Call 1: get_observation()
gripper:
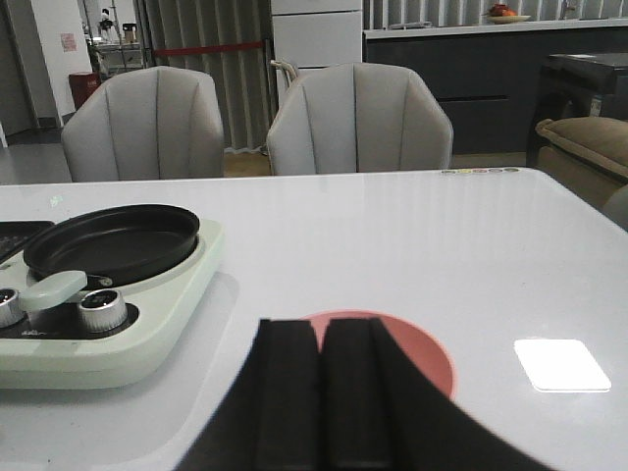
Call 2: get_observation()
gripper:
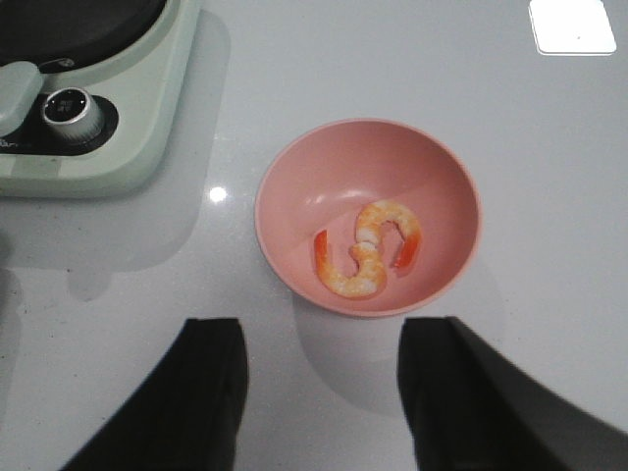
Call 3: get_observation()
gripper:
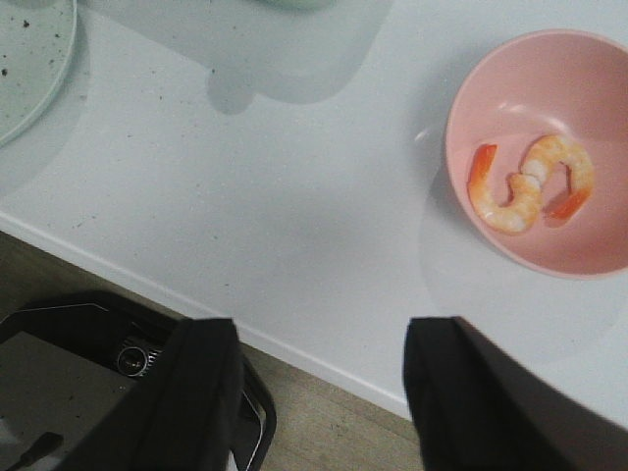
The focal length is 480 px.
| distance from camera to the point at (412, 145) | 30.9 cm. |
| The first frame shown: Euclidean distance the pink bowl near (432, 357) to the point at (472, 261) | 25.2 cm. |
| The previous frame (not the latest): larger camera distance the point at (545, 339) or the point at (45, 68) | The point at (45, 68). |
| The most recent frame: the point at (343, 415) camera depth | 100.0 cm. |
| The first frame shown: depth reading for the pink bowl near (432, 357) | 33.2 cm. |
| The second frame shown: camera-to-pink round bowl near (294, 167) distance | 30.6 cm. |
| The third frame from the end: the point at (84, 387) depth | 38.0 cm. |
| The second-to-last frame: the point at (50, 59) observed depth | 34.5 cm. |
